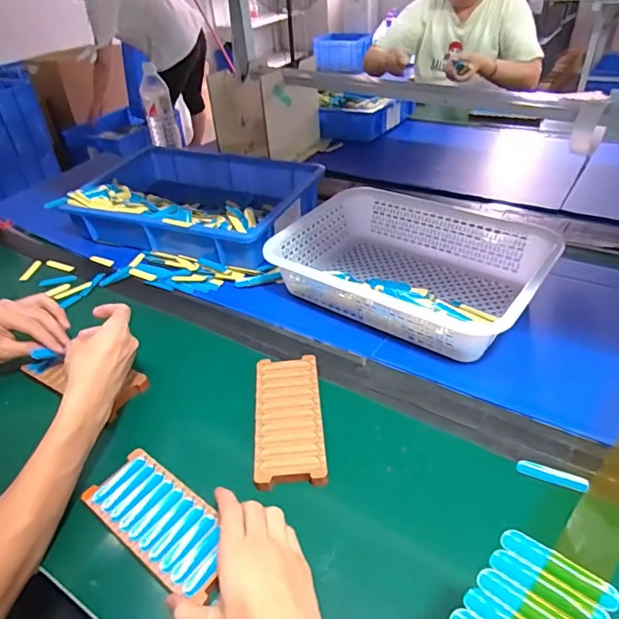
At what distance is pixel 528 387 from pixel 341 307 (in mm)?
252

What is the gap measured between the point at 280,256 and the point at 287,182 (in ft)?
0.967

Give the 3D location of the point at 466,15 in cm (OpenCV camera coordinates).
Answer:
(48.8, -91.7, 159.1)

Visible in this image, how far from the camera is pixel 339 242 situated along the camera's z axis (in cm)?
85.6

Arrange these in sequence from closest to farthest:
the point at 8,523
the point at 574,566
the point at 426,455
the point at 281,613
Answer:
the point at 574,566 → the point at 281,613 → the point at 8,523 → the point at 426,455

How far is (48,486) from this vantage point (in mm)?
448

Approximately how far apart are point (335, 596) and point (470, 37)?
1699 millimetres

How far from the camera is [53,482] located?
0.451m

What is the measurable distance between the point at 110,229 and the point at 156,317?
13.48 inches

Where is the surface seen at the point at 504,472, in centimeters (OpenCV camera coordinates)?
(19.2, 16.2, 49.6)

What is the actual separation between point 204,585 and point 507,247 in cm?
60.4

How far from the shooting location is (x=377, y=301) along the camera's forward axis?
65.8 centimetres

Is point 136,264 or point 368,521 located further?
point 136,264

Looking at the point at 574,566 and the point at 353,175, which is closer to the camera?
the point at 574,566

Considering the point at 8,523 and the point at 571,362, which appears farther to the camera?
the point at 571,362

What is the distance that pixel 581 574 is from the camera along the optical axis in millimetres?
282

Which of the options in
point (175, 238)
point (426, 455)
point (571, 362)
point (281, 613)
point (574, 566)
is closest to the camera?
point (574, 566)

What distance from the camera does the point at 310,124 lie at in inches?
48.88

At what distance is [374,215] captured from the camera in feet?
2.820

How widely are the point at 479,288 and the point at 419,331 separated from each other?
0.592ft

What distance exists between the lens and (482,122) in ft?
4.350

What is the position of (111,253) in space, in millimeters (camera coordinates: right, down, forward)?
(-369, -104, 917)

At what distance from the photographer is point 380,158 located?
4.087 feet
